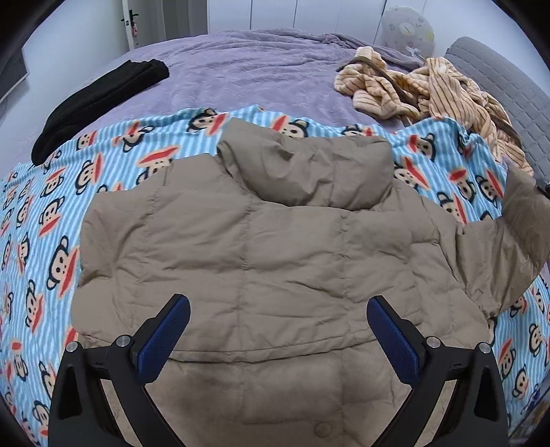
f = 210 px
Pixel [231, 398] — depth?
Around 13.2 centimetres.
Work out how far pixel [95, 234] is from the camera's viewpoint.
Estimated at 15.8 centimetres.
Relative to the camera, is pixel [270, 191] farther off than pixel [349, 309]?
Yes.
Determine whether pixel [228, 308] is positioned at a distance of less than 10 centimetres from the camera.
No.
